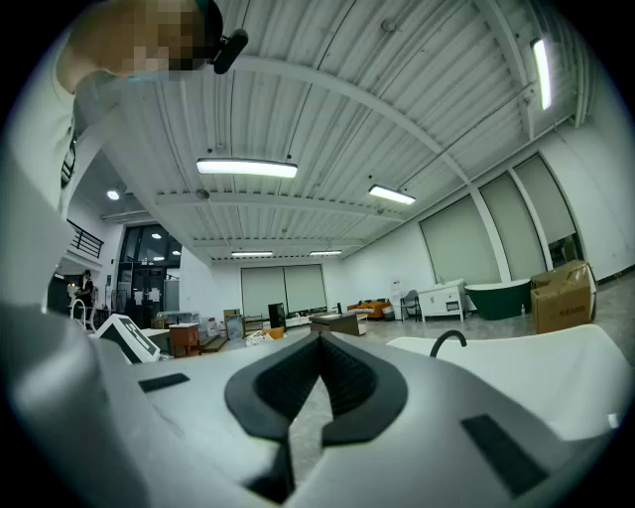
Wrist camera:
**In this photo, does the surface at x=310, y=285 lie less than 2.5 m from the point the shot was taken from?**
no

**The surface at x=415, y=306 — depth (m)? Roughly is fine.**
In this image, the depth of the surface at x=415, y=306 is roughly 3.3 m.

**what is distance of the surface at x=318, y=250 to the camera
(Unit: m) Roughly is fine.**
The surface at x=318, y=250 appears at a camera distance of 5.1 m.

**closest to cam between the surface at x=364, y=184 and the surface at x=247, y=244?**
In the comparison between the surface at x=364, y=184 and the surface at x=247, y=244, the closer to the camera is the surface at x=364, y=184.

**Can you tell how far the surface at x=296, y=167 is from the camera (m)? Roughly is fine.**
Relative to the camera, the surface at x=296, y=167 sits at a depth of 1.7 m.

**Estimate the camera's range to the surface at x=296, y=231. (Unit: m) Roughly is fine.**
In this image, the depth of the surface at x=296, y=231 is roughly 4.0 m.

